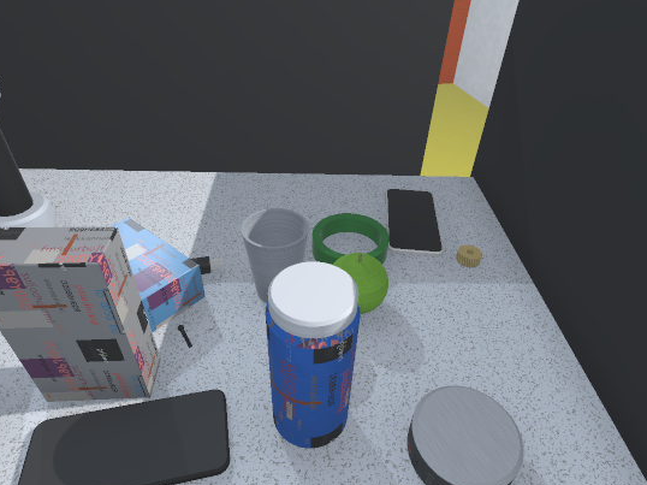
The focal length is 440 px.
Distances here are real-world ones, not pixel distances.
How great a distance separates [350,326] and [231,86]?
82.4cm

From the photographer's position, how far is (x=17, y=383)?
39.6 cm

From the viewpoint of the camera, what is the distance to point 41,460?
0.336 meters

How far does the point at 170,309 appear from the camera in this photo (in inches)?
17.73

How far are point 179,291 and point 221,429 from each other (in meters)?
0.151

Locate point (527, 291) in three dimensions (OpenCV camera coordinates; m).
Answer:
(0.238, 0.058, 0.508)

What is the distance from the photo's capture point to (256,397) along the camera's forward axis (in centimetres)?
39.1

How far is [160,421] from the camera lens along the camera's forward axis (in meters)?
0.363

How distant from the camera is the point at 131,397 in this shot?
15.21 inches

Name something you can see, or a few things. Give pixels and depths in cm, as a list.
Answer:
- jar [312,350]: 27.3 cm
- box [67,309]: 31.5 cm
- phone [123,451]: 34.3 cm

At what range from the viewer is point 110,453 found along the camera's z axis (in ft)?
1.121

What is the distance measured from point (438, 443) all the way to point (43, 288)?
0.989ft

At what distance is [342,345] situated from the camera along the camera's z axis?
280 millimetres

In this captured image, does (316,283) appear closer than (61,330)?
Yes

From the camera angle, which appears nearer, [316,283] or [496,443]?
[316,283]

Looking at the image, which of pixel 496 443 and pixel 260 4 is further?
pixel 260 4

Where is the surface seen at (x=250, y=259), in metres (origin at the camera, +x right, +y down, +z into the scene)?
(-0.073, 0.017, 0.444)

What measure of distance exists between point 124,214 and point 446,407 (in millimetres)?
477
